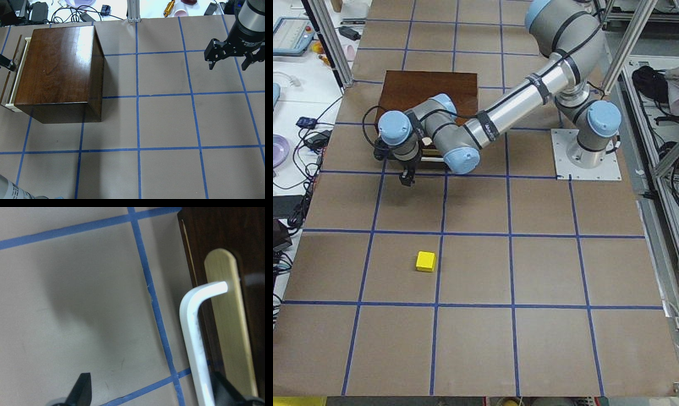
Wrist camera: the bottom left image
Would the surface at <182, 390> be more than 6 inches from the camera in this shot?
Yes.

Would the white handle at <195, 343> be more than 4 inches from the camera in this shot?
Yes.

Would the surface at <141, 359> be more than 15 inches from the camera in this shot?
No.

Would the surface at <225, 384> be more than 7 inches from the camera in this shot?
No.

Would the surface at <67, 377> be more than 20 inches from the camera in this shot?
No.

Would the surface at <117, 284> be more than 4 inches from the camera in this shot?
Yes.

